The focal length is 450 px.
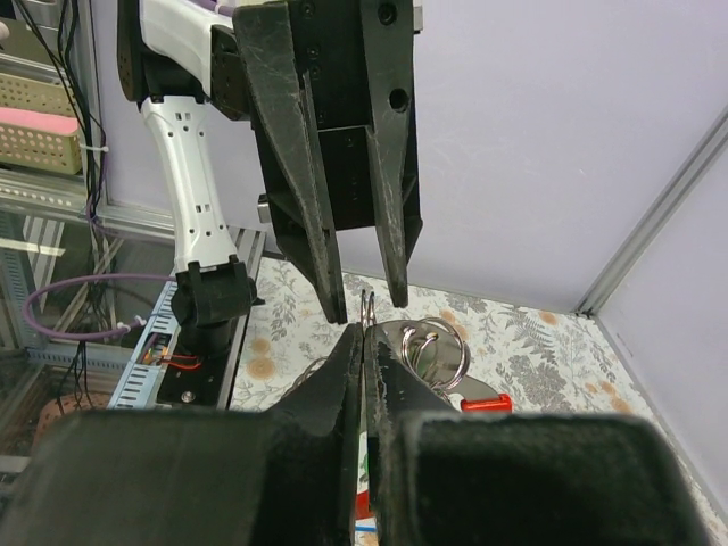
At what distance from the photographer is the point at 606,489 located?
0.101 feet

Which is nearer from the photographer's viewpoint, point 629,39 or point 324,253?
point 324,253

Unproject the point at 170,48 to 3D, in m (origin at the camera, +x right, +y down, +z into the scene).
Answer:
(-0.185, -0.215, 0.412)

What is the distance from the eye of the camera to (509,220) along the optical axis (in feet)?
2.84

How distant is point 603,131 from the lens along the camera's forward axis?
2.505 feet

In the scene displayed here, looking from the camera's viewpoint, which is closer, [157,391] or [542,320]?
[157,391]

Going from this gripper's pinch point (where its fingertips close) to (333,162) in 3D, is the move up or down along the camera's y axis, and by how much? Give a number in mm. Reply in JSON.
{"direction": "up", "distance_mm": 71}

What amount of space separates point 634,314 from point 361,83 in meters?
0.90

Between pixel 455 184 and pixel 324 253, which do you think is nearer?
pixel 324 253

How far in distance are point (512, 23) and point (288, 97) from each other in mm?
628

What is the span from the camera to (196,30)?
35.7cm

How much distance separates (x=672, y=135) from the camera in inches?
30.43

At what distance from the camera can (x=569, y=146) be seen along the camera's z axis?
2.554 feet

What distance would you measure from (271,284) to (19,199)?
1.466ft

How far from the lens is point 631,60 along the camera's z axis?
0.69 m

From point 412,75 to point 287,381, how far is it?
50.0 cm

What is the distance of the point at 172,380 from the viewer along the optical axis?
0.55 m

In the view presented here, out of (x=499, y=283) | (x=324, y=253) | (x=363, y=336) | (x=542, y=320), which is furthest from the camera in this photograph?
(x=499, y=283)

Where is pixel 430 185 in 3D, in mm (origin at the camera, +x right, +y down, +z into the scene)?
(114, -168, 814)

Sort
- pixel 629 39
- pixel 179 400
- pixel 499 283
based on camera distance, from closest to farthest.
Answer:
1. pixel 179 400
2. pixel 629 39
3. pixel 499 283

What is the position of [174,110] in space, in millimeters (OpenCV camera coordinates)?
(-212, -183, 484)

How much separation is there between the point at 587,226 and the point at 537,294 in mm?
183

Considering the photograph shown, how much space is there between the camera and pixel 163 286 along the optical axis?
0.68 meters

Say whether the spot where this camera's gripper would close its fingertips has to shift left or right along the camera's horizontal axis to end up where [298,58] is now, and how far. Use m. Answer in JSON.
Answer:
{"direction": "left", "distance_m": 0.027}

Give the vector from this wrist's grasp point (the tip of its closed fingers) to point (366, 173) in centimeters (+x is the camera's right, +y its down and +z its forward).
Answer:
(0.0, -6.7, 5.8)

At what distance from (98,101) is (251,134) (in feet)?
0.76

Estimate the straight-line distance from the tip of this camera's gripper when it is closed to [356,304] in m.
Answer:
0.62
